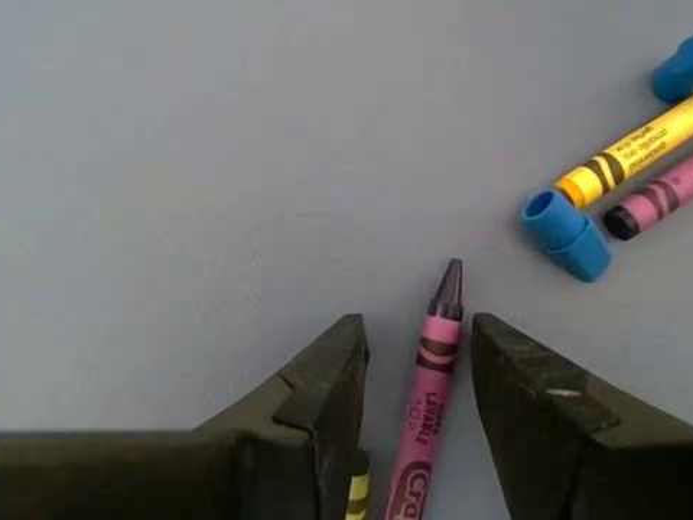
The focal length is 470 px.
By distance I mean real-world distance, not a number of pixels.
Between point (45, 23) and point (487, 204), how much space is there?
0.12 m

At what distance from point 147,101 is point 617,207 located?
113 millimetres

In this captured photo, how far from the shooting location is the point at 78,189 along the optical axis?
11.4 centimetres

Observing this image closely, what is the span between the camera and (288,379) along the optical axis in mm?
73

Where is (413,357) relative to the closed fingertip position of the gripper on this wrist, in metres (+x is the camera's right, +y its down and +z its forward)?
(-0.002, 0.005, 0.001)

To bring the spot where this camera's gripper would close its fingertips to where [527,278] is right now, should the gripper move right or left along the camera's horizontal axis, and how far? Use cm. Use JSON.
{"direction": "right", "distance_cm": 2.6}

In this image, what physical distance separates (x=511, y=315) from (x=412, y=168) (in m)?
0.04

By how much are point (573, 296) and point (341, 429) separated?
6.7 centimetres

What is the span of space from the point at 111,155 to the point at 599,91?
11.9cm

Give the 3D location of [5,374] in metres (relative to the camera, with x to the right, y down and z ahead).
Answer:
(-0.078, 0.026, 0.112)

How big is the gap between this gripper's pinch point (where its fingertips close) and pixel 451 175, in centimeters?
3.9

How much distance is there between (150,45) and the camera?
11.6 centimetres

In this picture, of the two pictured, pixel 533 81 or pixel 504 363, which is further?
pixel 533 81

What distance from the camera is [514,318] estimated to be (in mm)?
109

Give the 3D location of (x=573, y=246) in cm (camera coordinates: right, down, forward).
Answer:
(5.0, -0.3, 10.1)

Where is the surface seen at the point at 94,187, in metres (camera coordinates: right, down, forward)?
(-0.059, -0.017, 0.114)

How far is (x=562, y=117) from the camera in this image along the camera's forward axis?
112 mm

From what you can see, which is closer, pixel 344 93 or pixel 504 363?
pixel 504 363

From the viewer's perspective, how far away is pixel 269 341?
0.11 meters

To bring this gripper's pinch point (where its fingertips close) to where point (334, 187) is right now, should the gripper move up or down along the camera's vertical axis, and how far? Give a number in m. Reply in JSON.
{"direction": "up", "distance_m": 0.035}

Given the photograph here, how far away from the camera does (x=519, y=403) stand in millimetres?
78

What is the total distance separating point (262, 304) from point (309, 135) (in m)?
0.04

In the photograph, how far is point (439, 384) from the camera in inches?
4.02

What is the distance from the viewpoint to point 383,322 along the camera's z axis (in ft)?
0.36

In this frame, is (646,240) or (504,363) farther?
(646,240)
